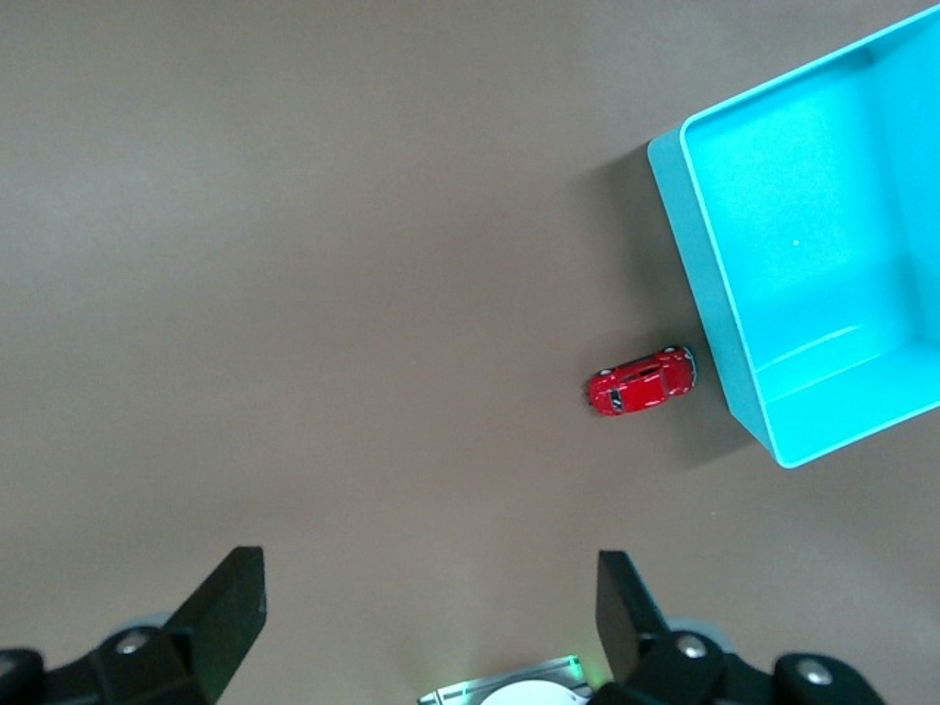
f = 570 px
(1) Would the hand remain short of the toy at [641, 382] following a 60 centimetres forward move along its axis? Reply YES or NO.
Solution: NO
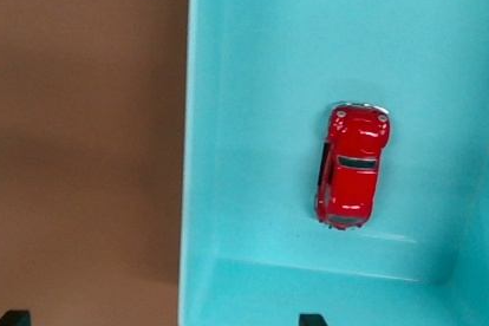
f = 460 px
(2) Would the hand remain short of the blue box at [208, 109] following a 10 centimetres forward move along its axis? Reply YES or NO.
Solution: YES
